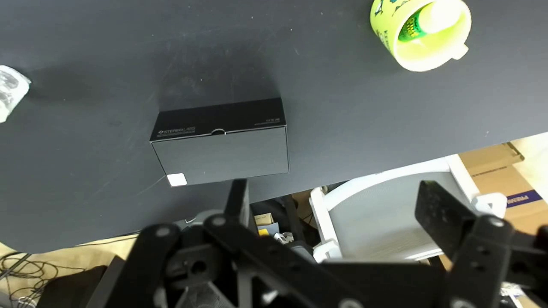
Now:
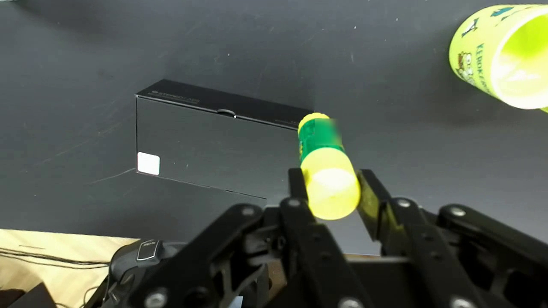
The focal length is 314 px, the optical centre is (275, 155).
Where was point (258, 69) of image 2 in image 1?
[228, 83]
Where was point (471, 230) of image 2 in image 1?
on the gripper
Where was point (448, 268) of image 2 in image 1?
on the gripper
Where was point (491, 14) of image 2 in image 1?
[390, 0]
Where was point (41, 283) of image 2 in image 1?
[115, 256]
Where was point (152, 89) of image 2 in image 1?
[157, 129]
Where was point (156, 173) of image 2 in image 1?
[185, 183]
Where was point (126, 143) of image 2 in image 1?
[150, 162]
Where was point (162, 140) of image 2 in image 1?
[181, 163]
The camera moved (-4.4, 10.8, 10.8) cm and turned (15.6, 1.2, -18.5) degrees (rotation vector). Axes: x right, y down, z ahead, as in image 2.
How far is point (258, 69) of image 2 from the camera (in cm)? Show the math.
Same point in image 1: (228, 83)
Lens distortion: small
Corrected for the turn = (228, 83) rotated by (-15.6, -1.2, 18.5) degrees = (234, 156)
Disparity in y = 156 - 69 = 87 px
Pixels from centre = 156 - 155 = 1 px
Depth = (focal length · move down - pixels from centre · move ahead) / disparity = (314 · 10.8 - 1 · 10.8) / 87 = (3391.2 - 10.8) / 87 = 3380.4 / 87 = 38.9 cm
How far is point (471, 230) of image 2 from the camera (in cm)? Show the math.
Same point in image 1: it moves with the camera, so can't triangulate
Depth by eye ≈ 11.0 cm
